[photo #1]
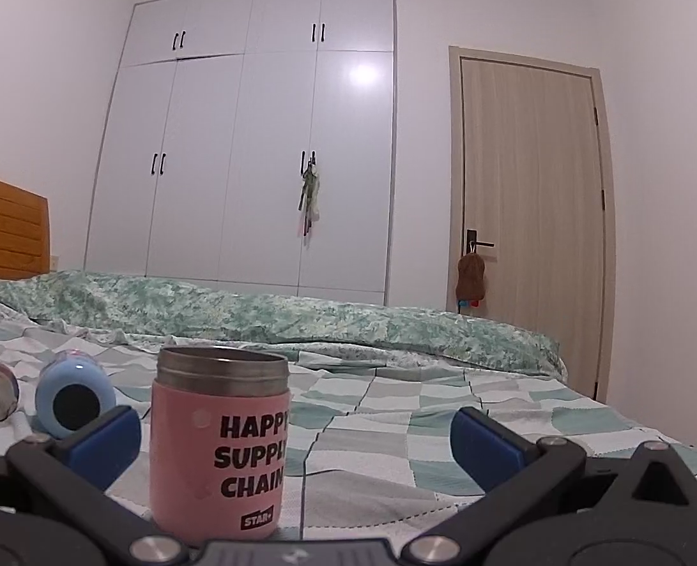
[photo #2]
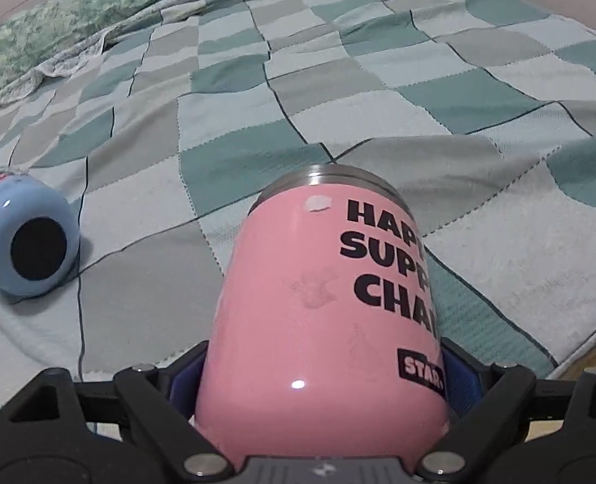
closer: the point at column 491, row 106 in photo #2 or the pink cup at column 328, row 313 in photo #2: pink cup at column 328, row 313 in photo #2
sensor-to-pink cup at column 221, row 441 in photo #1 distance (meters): 0.23
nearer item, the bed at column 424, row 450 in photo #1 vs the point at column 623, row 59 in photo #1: bed at column 424, row 450 in photo #1
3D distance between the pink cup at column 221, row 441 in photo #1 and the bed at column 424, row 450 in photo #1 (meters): 0.30
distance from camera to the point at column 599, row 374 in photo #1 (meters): 2.22
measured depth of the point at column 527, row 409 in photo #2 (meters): 0.08
